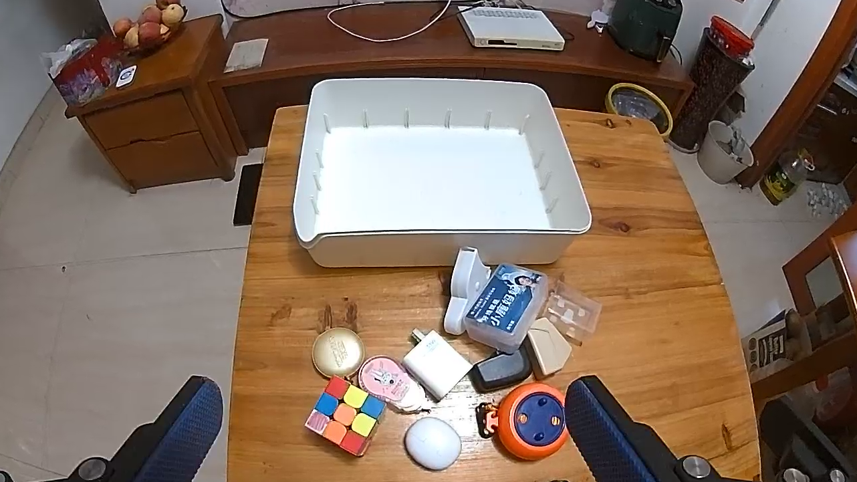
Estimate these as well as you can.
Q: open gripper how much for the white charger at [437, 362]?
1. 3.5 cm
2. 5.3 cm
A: 2. 5.3 cm
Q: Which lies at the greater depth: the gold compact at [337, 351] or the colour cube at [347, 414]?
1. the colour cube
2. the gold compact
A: 2. the gold compact
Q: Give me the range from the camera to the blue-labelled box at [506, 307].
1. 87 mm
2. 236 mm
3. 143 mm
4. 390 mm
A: 4. 390 mm
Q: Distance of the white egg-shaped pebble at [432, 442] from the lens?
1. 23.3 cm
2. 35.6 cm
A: 2. 35.6 cm
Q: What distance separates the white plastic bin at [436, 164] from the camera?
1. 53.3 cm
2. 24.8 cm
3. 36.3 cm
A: 1. 53.3 cm
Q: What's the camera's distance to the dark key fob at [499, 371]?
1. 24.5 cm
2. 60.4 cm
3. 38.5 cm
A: 3. 38.5 cm
